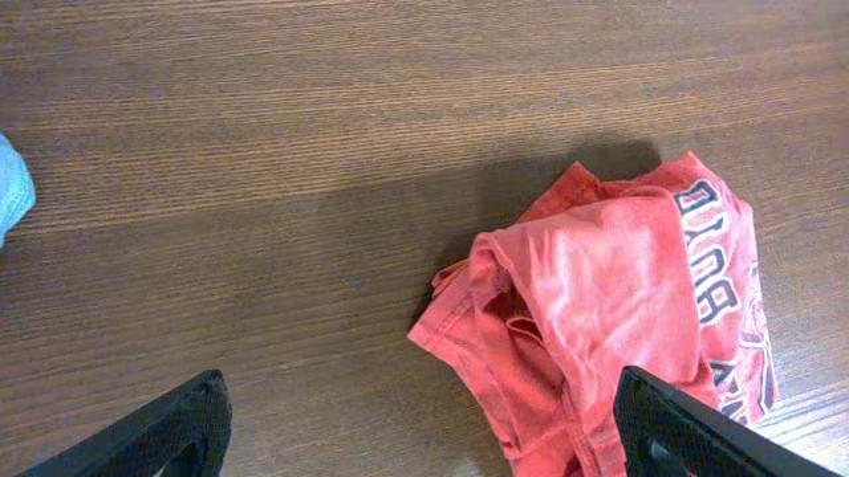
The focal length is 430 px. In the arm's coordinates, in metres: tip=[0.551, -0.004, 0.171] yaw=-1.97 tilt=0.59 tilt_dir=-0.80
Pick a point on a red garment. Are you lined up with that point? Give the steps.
Red garment: at (612, 285)
Where the gripper would land: (350, 316)
Offset right in the picture ≈ 0.127 m
Offset up in the picture ≈ 0.021 m
Picture right, in the arm's axes = (cos(yaw), sin(yaw)) = (cos(-1.97), sin(-1.97)) = (-0.389, -0.921)
Picture up, in the arm's axes = (-sin(yaw), cos(yaw)) = (0.921, -0.389)
Move = offset right × picture right + offset up × picture up = 0.127 × (-0.389, -0.921) + 0.021 × (0.921, -0.389) = (-0.030, -0.125) m
Target = tip + move = (0.551, -0.004) + (-0.030, -0.125) = (0.521, -0.129) m
Distance to move = √((-0.030)² + (-0.125)²) = 0.129 m
Lined up (within 0.02 m)? 0.129 ≥ 0.02, so no
